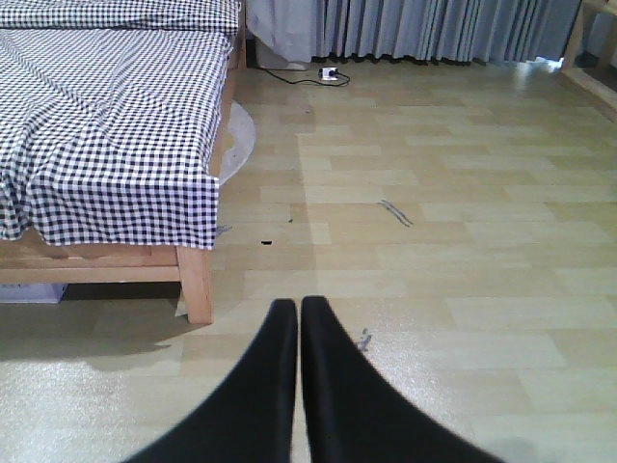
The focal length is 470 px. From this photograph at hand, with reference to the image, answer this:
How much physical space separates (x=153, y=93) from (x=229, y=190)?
23.92 inches

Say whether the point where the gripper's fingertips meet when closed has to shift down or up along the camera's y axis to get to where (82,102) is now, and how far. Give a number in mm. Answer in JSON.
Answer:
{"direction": "up", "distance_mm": 283}

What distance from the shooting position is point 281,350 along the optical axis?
0.337 feet

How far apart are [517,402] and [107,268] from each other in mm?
969

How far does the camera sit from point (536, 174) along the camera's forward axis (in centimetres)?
194.7

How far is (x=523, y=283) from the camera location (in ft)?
4.569

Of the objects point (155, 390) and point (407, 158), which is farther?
point (407, 158)

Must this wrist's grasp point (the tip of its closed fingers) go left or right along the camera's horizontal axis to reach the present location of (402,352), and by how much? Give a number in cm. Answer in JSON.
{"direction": "right", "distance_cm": 25.1}

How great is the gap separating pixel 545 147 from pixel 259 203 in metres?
1.351

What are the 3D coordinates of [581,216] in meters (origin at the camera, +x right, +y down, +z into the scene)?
(0.997, 0.020, 1.697)

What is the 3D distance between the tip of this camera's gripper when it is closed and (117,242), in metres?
0.983

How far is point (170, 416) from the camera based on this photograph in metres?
1.019

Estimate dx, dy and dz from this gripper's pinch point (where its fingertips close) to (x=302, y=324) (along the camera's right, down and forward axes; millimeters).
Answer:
(1, -1, 0)

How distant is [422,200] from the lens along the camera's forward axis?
1.743m

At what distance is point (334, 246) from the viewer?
149.7cm

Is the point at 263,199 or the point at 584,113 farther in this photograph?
the point at 584,113

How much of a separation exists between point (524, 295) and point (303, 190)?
2.653 ft

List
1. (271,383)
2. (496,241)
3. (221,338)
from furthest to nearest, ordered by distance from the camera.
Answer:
(496,241) → (221,338) → (271,383)

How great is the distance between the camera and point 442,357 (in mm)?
1154

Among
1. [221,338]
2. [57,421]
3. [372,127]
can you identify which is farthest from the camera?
[372,127]

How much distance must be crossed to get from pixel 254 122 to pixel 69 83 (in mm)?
1073

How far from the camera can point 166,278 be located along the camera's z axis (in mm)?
1116

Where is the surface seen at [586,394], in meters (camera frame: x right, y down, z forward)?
(0.653, 0.416, 1.091)

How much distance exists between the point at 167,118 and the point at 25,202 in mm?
335

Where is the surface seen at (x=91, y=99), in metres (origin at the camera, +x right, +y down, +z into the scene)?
(-0.495, -0.265, 1.146)

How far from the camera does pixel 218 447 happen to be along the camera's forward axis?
7.2cm

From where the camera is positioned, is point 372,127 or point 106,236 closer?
point 106,236
